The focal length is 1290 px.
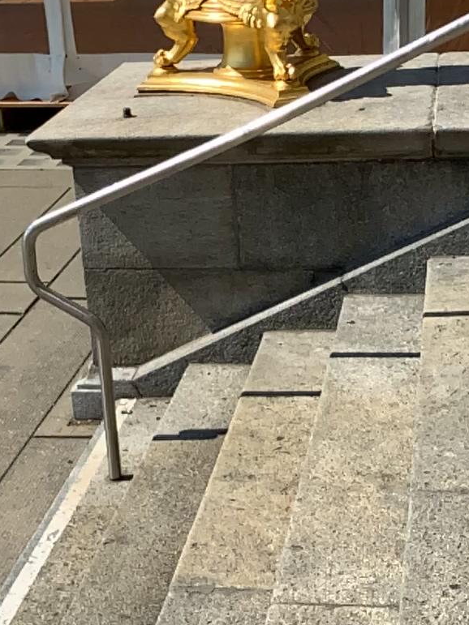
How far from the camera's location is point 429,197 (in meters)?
4.55

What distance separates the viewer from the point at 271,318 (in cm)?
471

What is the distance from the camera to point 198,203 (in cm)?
472

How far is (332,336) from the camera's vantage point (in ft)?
14.6

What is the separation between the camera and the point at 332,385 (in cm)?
410

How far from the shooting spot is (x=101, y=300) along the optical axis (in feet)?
16.1

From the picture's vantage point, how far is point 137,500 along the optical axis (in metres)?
3.86

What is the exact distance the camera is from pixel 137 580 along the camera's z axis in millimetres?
3485
